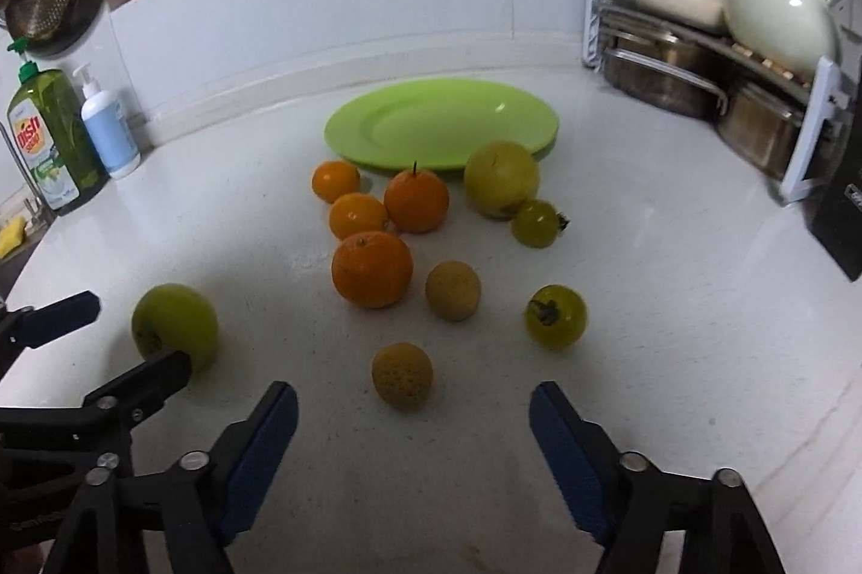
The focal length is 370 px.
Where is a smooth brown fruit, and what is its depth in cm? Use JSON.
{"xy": [452, 290], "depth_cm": 17.5}
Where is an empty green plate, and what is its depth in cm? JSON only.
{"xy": [439, 122], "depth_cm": 34.4}
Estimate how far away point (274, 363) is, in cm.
17.9
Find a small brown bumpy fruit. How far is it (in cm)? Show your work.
Position in the image: (403, 375)
Edge pixels: (402, 342), (402, 410)
Span in the image = 410 − 342 = 68 px
Actual span ≈ 2.9 cm
Distance = focal length × actual span ÷ span in the image = 370 × 2.9 ÷ 68 = 15.8 cm
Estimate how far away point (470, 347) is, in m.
0.176
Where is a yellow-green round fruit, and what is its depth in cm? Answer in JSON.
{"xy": [500, 179], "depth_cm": 21.0}
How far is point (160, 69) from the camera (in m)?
0.383
